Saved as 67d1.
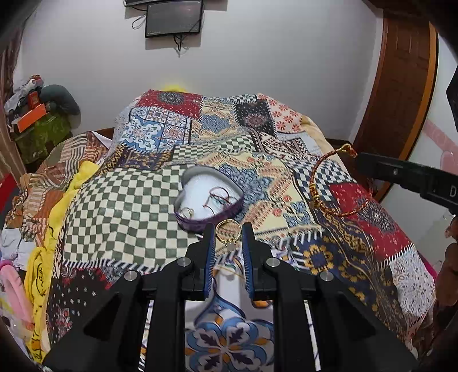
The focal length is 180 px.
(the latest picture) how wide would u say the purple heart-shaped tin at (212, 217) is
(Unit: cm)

9.2

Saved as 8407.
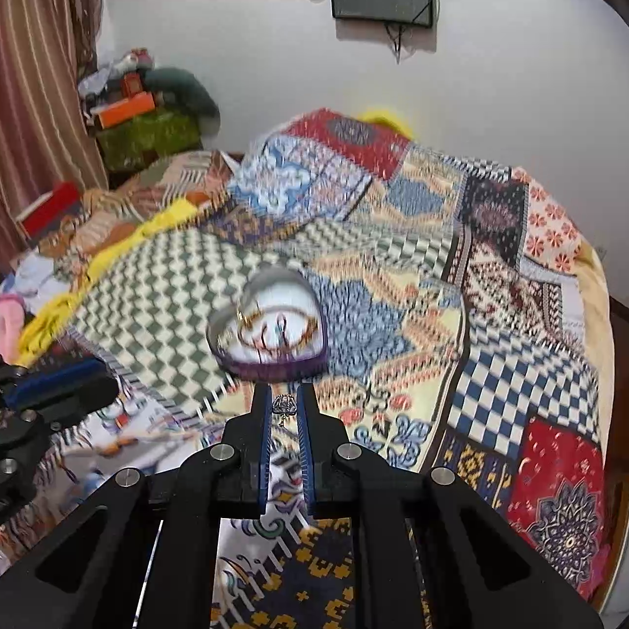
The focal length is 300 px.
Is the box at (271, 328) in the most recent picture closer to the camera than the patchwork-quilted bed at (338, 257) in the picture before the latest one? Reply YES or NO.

NO

